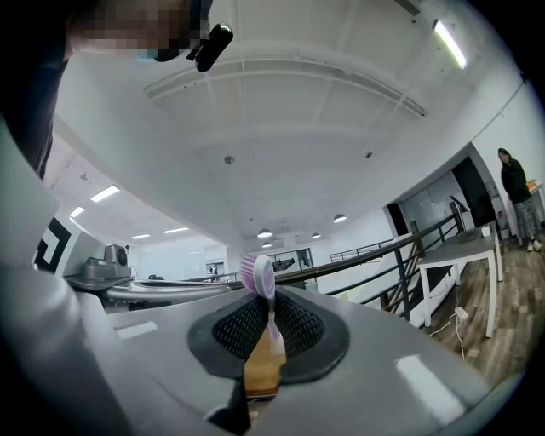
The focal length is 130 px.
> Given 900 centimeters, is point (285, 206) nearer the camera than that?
yes
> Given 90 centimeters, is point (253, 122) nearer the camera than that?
no
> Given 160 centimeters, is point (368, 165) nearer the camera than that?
no
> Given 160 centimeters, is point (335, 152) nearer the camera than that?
no
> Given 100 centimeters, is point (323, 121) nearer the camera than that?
no
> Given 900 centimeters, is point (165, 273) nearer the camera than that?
yes
